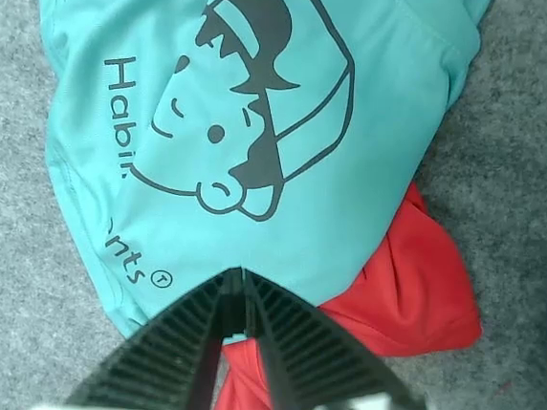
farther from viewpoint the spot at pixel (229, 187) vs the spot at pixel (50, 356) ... the spot at pixel (50, 356)
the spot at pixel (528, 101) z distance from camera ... 24.8cm
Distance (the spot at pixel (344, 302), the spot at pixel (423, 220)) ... 6.0cm
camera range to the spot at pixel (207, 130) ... 22.3cm
